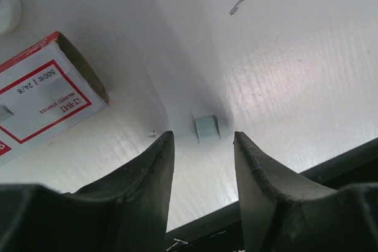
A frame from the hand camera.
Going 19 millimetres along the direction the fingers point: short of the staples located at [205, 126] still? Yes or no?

no

